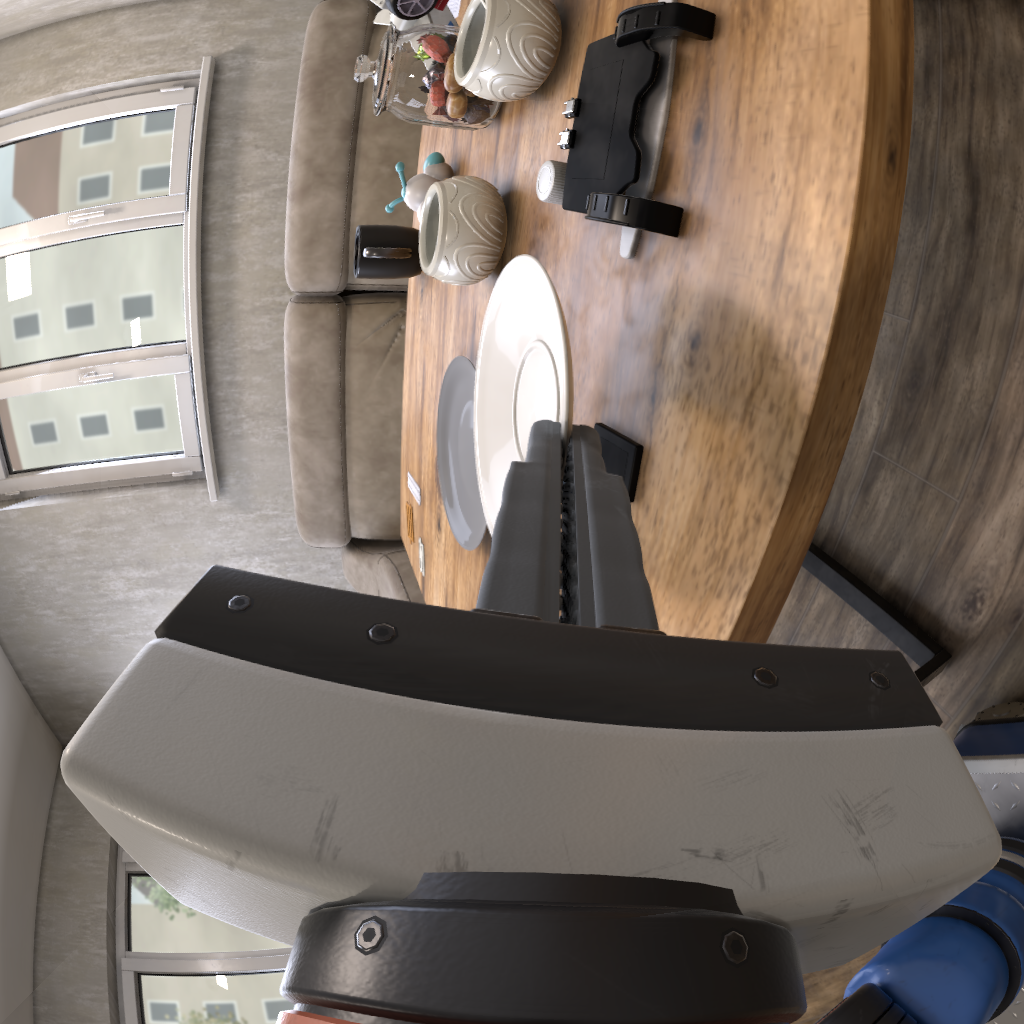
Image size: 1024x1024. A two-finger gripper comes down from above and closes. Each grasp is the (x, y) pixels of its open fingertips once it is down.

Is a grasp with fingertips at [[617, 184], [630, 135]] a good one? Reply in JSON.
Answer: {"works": false, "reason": "misses"}

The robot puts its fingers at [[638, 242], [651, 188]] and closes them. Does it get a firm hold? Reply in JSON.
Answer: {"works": true}

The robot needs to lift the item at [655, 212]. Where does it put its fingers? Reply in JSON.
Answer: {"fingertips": [[637, 249], [650, 181]]}

